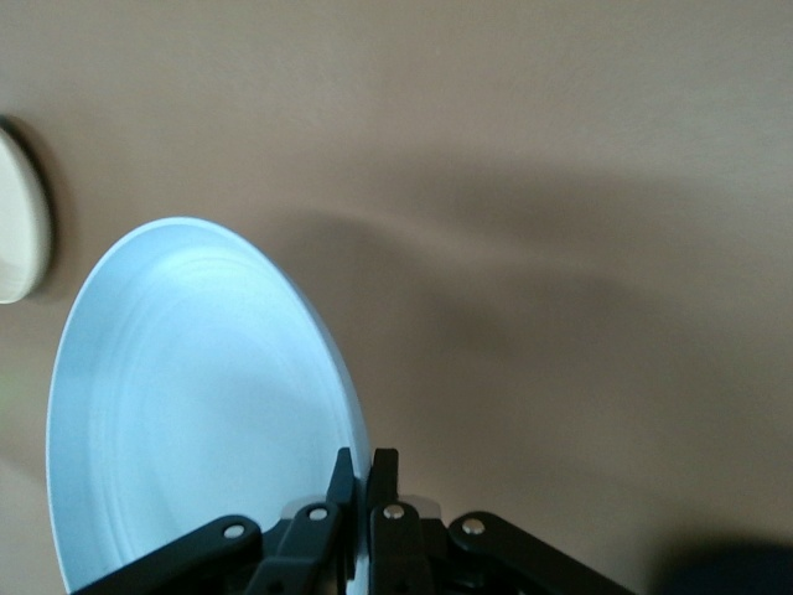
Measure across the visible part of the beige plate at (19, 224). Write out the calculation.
Physical size ≈ 13.8 cm
Edges: (25, 155), (25, 295)
Size in the image = 295 - 155 = 140 px
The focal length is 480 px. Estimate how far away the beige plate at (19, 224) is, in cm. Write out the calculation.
Distance from the camera = focal length × physical size / size in the image = 480 × 13.8 / 140 = 47.3 cm
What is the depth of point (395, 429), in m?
0.34
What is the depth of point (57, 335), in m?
0.51
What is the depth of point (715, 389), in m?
0.24
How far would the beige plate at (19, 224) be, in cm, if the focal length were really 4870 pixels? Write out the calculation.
Distance from the camera = focal length × physical size / size in the image = 4870 × 13.8 / 140 = 480.0 cm
